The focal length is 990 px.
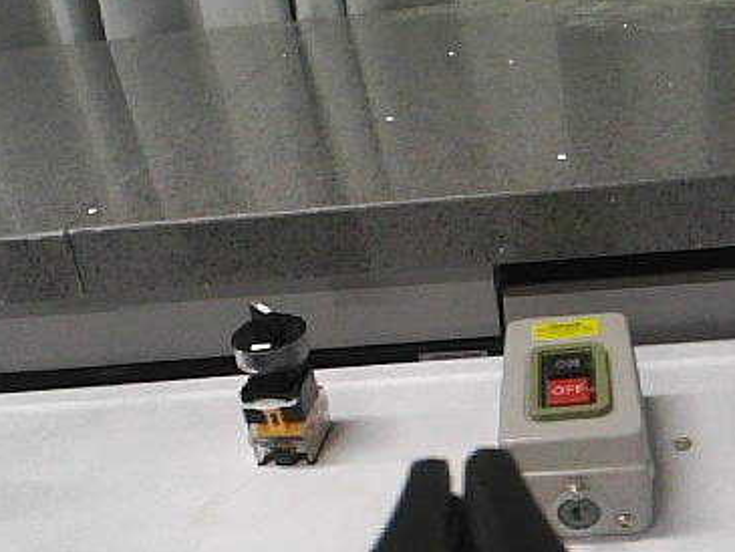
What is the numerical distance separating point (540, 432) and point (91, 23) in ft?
3.119

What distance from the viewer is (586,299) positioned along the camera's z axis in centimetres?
51.8

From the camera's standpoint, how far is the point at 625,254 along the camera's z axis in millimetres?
503

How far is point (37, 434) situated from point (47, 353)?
5.8 cm

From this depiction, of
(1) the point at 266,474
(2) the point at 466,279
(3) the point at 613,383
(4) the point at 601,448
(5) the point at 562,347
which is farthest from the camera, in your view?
(2) the point at 466,279

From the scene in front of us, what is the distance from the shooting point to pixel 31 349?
0.586 m

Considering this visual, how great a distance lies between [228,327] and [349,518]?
0.537 ft

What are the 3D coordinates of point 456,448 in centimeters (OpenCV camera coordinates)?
(4.2, 8.1, 46.5)

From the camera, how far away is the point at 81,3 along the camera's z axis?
1.159 metres

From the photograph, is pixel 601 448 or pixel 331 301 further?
pixel 331 301

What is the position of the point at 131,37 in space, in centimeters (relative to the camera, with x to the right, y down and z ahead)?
(-26.5, -27.0, 115.0)

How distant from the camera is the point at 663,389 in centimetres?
47.8

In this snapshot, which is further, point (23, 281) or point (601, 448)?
point (23, 281)

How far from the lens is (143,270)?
541 millimetres

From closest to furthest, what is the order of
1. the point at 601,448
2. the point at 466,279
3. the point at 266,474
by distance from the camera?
1. the point at 601,448
2. the point at 266,474
3. the point at 466,279

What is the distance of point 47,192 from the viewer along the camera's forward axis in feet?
2.010

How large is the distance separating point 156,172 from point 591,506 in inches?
14.07

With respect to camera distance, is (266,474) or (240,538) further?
(266,474)

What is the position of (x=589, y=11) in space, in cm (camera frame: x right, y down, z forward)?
(20.9, -25.1, 92.2)

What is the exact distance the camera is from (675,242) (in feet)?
1.587

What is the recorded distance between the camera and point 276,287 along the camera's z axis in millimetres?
539

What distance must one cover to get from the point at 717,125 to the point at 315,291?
0.241 m

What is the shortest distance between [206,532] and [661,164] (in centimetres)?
28.2
